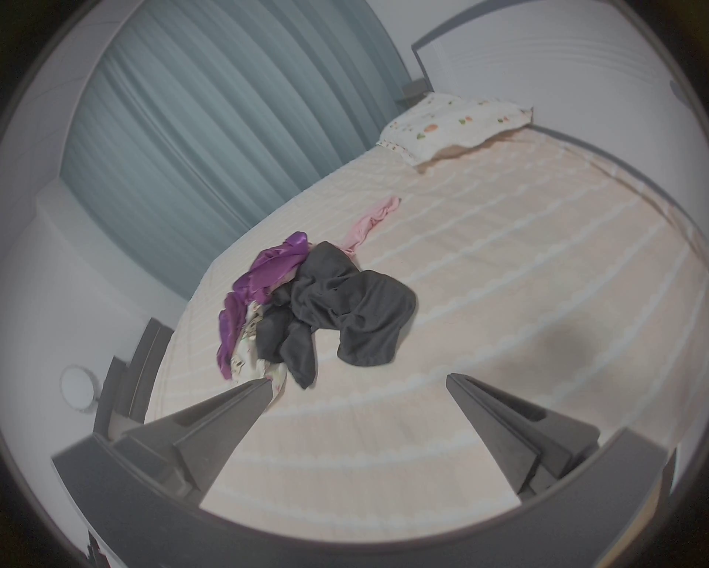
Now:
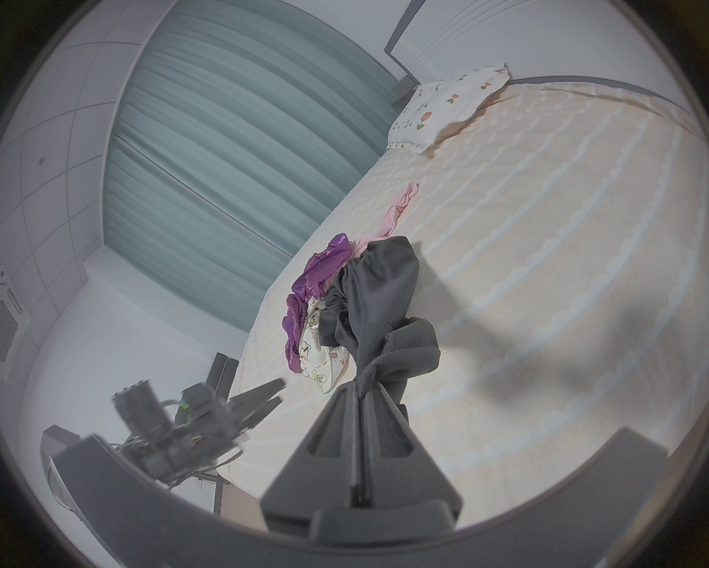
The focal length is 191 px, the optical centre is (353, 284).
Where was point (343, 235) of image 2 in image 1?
[304, 235]
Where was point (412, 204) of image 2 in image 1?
[388, 221]
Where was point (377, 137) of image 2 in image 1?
[369, 127]
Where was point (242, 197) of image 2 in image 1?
[209, 153]
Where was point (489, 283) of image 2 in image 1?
[453, 352]
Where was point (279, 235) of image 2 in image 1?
[238, 203]
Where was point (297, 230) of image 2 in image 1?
[260, 200]
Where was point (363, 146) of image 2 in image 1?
[351, 132]
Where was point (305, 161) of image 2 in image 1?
[287, 131]
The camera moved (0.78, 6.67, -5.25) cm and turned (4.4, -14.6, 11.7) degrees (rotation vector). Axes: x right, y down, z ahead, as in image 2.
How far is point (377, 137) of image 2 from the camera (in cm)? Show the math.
In image 1: (369, 127)
Lens distortion: too large to triangulate
Estimated depth ≈ 123.0 cm
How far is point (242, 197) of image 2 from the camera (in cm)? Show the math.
In image 1: (209, 153)
Lens distortion: too large to triangulate
Estimated depth ≈ 143.6 cm
